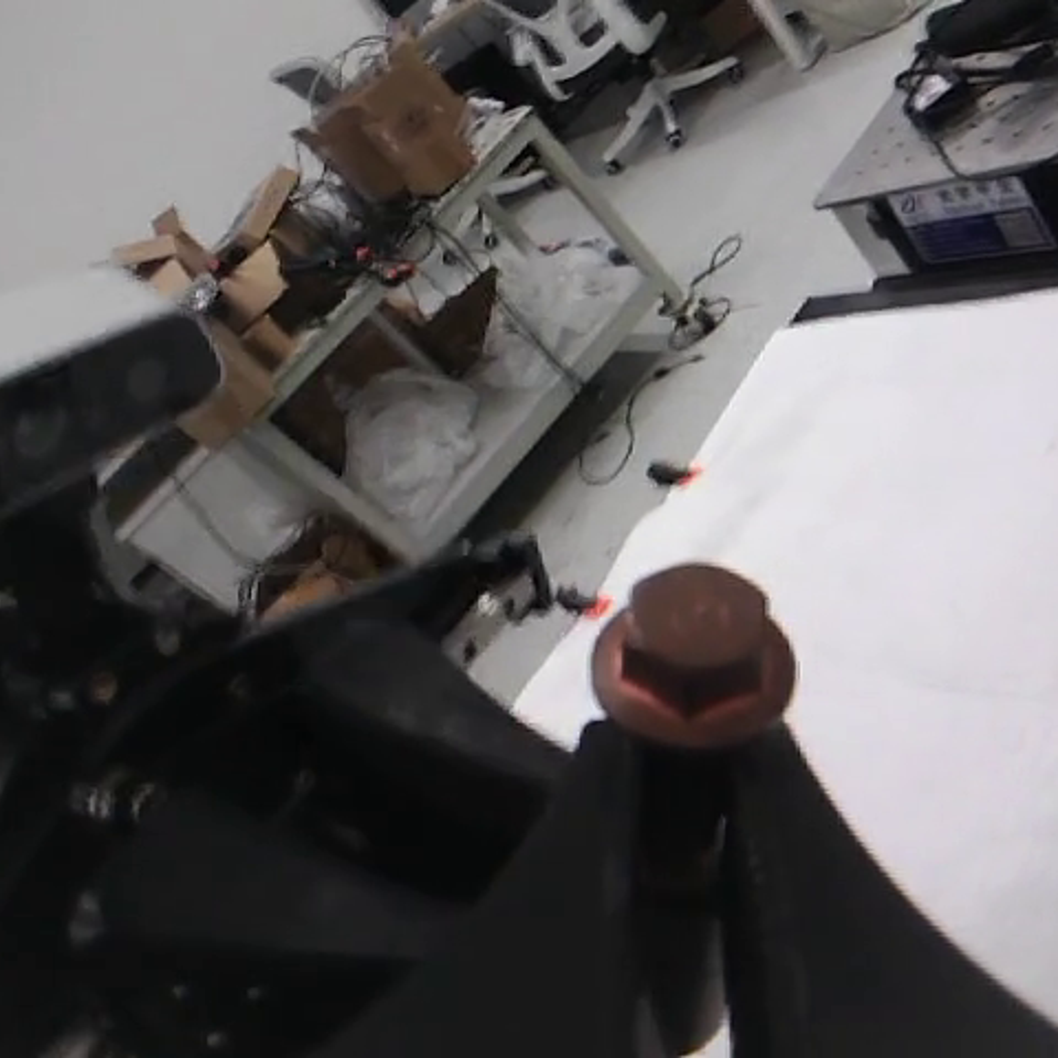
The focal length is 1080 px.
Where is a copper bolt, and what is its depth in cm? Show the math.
Location: (693, 662)
Edge pixels: (594, 656), (792, 656)
Size in the image = 792 - 594 = 198 px
Actual size ≈ 2.1 cm
Depth = focal length × actual size / size in the image = 1080 × 2.1 / 198 = 11.5 cm
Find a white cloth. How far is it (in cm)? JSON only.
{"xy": [1054, 530], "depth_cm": 57.1}
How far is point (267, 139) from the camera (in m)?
4.009
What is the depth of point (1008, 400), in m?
0.663
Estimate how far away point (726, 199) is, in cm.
340.5
